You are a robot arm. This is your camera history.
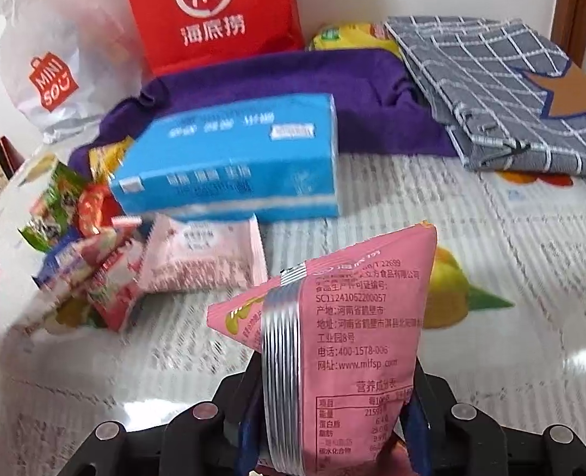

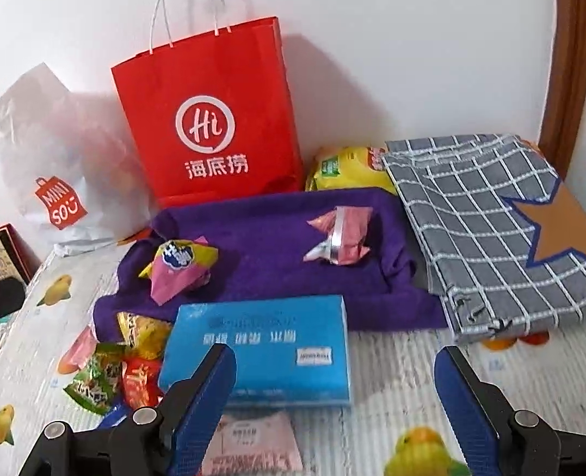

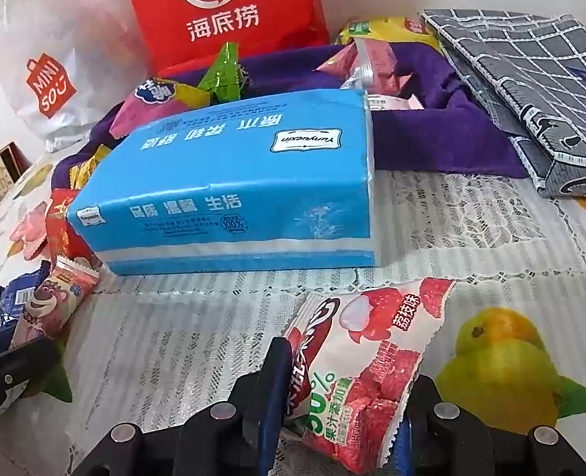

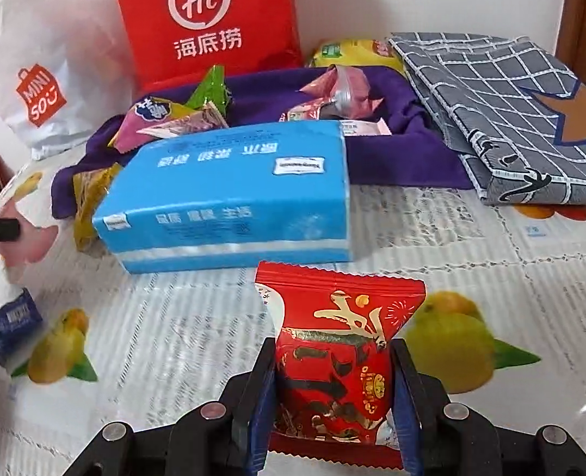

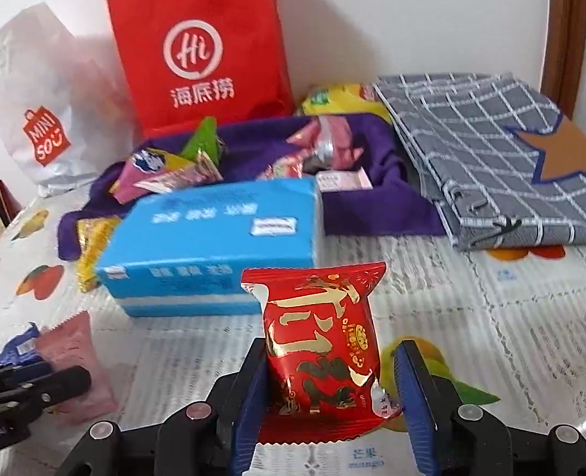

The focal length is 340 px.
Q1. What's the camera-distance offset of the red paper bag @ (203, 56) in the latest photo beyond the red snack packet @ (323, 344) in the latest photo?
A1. 28.4 cm

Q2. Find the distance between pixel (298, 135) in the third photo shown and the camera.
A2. 13.2 cm

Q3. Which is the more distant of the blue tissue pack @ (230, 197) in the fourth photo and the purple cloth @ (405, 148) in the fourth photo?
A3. The purple cloth

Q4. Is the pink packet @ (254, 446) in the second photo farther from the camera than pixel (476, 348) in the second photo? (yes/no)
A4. No

